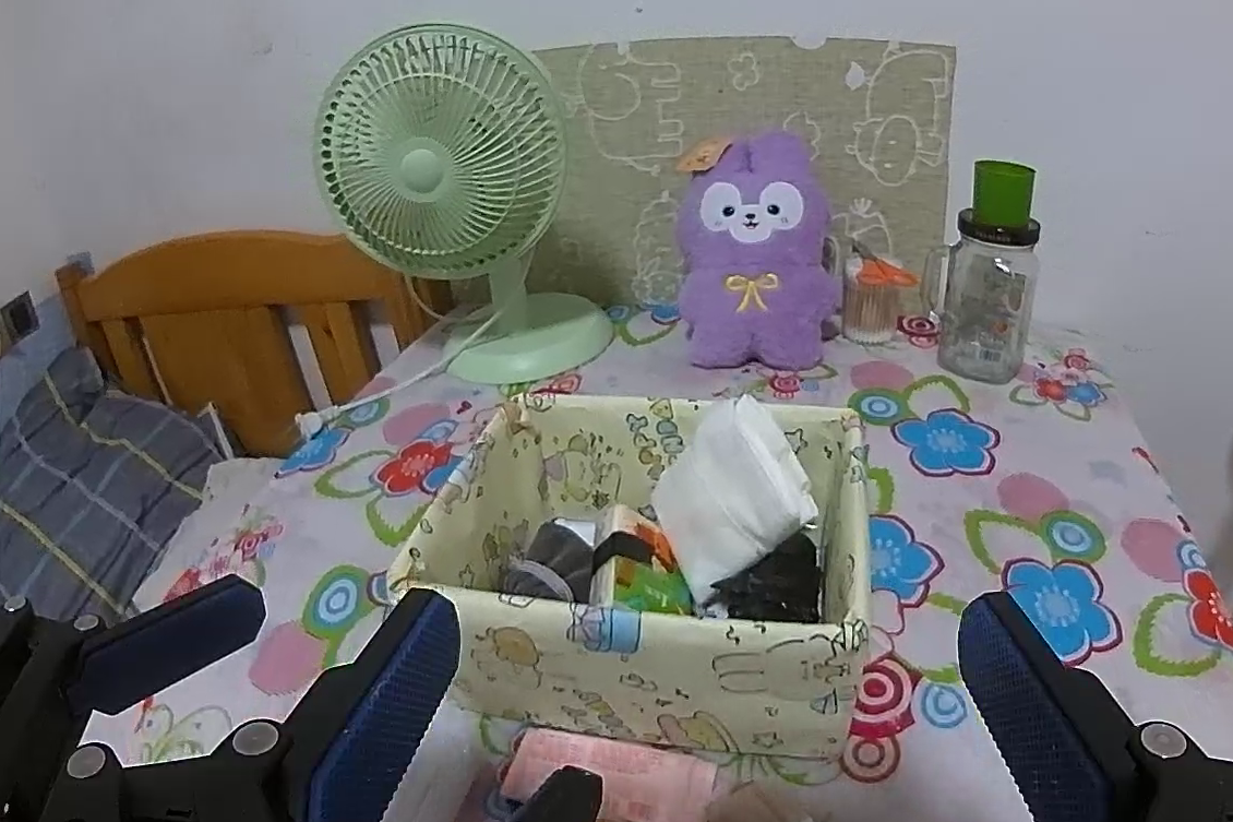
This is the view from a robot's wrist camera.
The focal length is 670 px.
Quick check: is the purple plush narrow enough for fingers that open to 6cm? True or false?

false

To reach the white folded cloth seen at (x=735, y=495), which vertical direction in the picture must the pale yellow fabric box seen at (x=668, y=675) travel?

up

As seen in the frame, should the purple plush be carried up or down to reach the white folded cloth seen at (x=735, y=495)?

down

